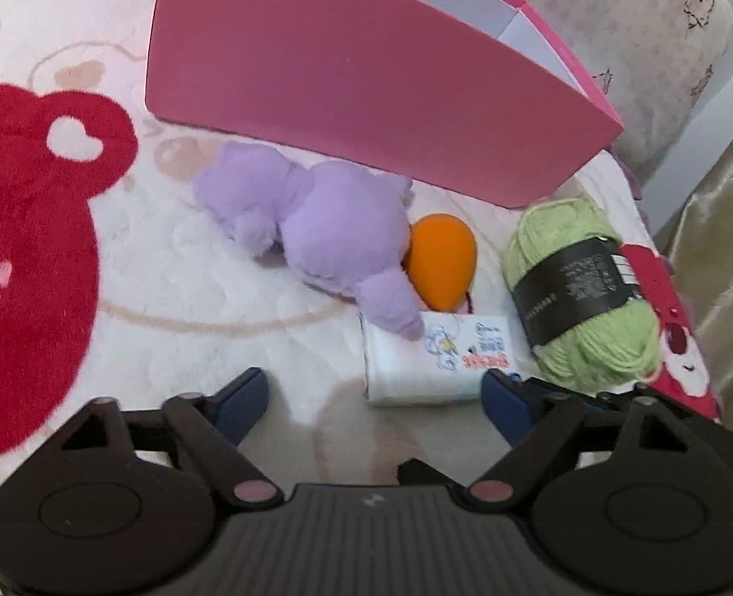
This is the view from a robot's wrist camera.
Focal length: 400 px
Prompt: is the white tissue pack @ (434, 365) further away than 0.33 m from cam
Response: no

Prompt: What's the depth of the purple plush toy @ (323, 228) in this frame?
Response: 0.164 m

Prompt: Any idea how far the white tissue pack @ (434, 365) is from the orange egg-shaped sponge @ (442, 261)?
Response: 0.051 m

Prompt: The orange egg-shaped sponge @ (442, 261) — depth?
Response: 0.192 m

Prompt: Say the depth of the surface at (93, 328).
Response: 0.131 m

